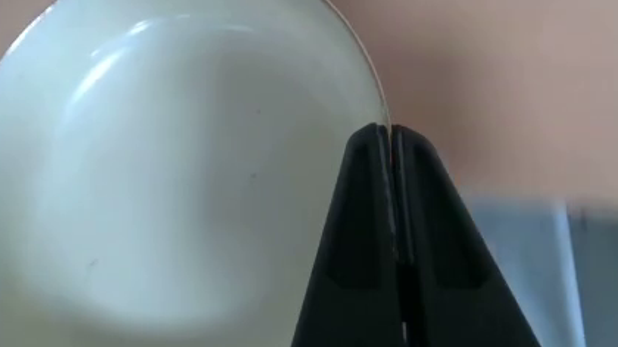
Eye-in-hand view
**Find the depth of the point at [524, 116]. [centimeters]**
Roughly 18 cm.

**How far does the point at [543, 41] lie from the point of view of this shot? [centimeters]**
Roughly 18 cm.

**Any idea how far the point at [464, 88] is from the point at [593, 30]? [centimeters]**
Roughly 5 cm.

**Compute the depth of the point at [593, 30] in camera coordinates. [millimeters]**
Roughly 169 mm.

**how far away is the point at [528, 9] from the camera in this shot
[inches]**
Roughly 7 in.

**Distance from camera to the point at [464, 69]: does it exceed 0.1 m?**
Yes.

